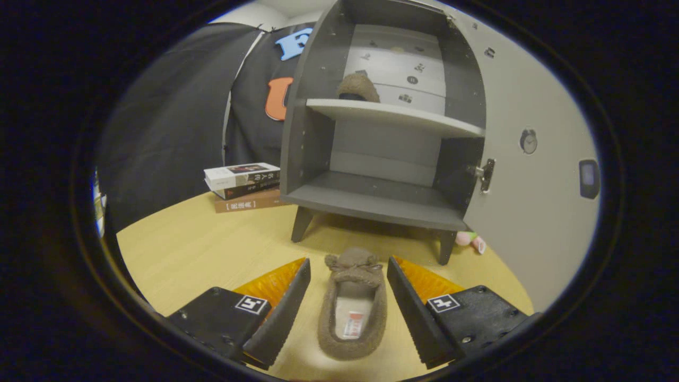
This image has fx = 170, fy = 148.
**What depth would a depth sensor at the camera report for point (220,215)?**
That's 15.8 inches.

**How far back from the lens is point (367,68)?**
17.0 inches, roughly.

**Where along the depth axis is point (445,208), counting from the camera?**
Estimated at 12.8 inches.

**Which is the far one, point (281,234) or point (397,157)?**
Point (397,157) lies farther out.

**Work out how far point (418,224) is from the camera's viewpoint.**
The camera is 10.5 inches from point (418,224).

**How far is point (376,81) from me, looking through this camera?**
Roughly 17.5 inches from the viewpoint.

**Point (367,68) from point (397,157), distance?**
About 15.2 inches, straight-line.

